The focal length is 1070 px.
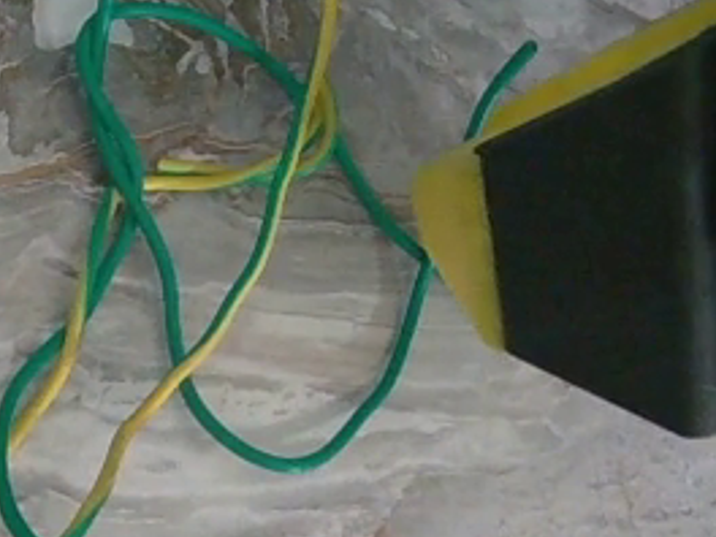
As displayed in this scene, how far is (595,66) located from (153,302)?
9.7 cm

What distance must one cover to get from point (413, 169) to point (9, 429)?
4.53 inches

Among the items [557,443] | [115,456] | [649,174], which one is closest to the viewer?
[649,174]

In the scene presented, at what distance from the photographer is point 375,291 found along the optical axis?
242 millimetres

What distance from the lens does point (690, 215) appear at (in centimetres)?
15.9

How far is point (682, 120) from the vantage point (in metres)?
0.154

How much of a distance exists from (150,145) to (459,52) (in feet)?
0.294

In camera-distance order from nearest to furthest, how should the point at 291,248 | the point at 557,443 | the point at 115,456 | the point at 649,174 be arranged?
1. the point at 649,174
2. the point at 115,456
3. the point at 291,248
4. the point at 557,443

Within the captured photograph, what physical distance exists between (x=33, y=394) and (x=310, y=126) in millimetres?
89

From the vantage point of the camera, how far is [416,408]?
0.241 m

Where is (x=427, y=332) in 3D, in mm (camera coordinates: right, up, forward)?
(15, -15, 247)

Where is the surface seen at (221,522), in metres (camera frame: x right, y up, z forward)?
(-0.027, -0.051, 0.209)

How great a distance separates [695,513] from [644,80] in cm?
15.9

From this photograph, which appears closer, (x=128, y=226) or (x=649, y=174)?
(x=649, y=174)

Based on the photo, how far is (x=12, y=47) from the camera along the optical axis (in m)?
0.208

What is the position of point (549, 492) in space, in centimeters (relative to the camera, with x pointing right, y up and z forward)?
(4.4, -5.3, 25.6)

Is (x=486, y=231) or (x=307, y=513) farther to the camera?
(x=307, y=513)

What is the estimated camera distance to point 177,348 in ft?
0.685

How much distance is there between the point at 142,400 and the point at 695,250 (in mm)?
104

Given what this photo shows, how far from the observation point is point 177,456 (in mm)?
207

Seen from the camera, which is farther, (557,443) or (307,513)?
(557,443)

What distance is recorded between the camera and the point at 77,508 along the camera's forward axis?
0.193 m

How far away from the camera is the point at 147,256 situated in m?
0.214
